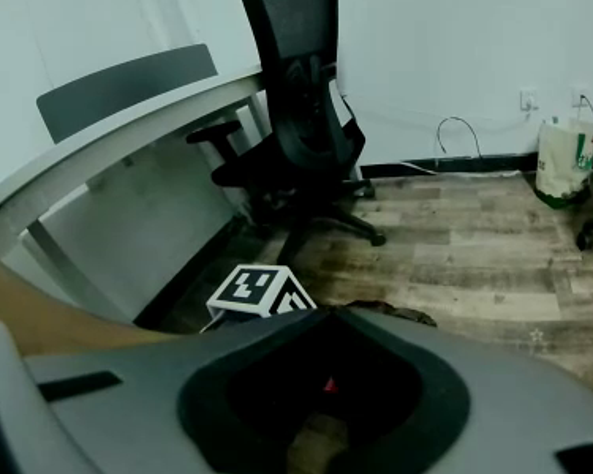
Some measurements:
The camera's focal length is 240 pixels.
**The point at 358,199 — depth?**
120.8cm

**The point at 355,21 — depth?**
74.4cm

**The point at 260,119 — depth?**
126.7cm

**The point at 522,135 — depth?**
73.1cm

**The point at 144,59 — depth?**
73.9cm

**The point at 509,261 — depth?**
60.9cm

